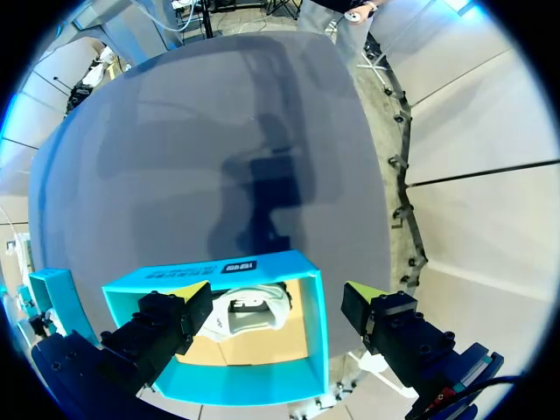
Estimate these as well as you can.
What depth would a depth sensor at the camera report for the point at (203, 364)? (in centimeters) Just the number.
33.6
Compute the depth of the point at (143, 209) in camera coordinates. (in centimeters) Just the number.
33.4
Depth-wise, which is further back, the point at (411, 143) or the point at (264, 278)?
point at (411, 143)
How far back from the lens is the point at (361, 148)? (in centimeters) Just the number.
38.5
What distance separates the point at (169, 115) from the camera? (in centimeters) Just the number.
33.9
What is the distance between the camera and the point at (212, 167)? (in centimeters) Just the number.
35.1
